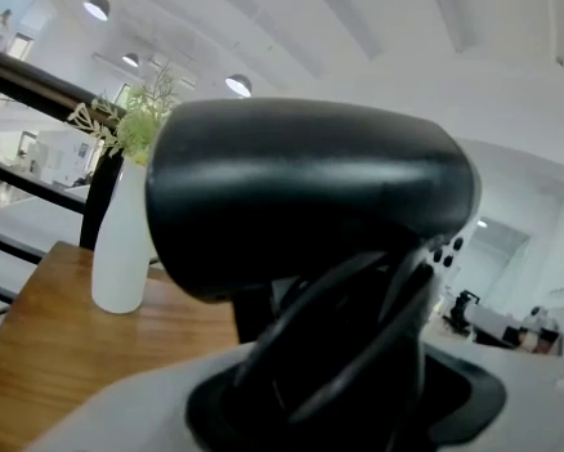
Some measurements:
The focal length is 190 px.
> Checking: how far is the spot at pixel 259,68 from my camera right now? No need to be exact.
Approx. 149 inches.
> Can you tell how much farther the camera is from the spot at pixel 486,150 than from the spot at pixel 505,323? No need to be exact.
Approx. 33 inches.
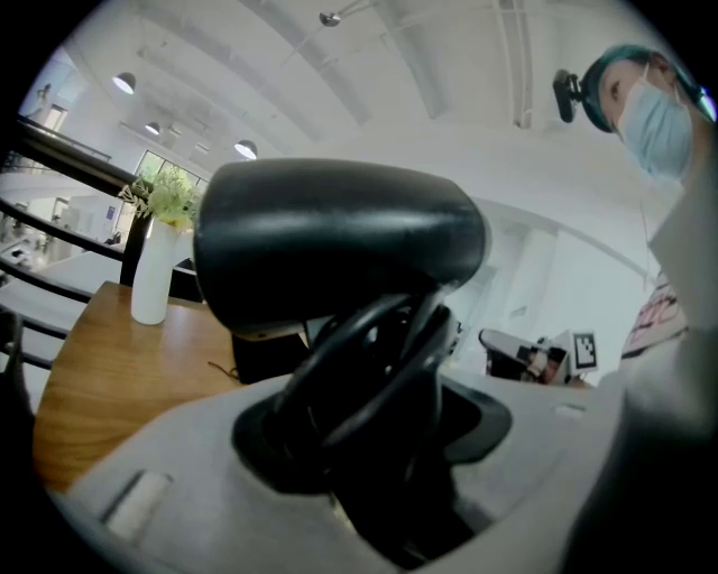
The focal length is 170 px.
> Checking: how far is the spot at pixel 384,140 from my camera right now? No need to be exact.
Approx. 82 inches.
